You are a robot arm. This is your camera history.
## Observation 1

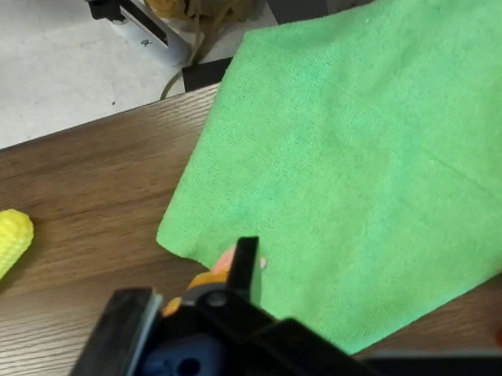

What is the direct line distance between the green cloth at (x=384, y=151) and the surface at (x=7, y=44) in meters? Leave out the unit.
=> 1.190
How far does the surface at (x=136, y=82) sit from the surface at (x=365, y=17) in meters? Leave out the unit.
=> 0.904
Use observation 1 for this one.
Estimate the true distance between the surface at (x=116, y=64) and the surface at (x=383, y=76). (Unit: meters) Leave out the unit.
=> 0.966
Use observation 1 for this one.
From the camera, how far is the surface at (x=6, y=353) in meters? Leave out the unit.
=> 0.359
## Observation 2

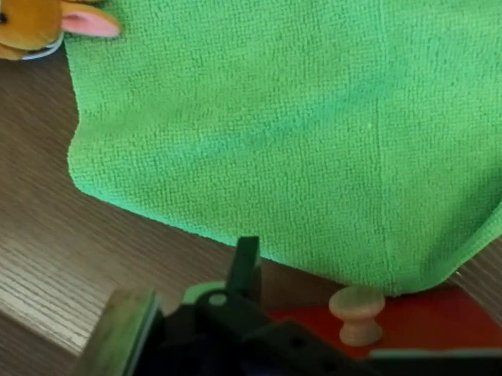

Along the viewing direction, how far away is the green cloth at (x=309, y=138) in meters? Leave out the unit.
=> 0.219
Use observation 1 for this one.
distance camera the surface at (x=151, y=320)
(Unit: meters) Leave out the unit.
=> 0.107
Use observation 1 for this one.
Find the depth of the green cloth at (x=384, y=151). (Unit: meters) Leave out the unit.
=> 0.282
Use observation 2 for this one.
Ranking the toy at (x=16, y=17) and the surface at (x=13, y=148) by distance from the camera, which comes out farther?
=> surface at (x=13, y=148)
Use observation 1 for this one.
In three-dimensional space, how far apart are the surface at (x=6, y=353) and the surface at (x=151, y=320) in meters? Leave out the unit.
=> 0.310
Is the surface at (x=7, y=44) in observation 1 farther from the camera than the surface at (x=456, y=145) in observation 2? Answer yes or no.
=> yes
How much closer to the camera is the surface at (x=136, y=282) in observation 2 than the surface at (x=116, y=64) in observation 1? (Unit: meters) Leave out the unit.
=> 0.886
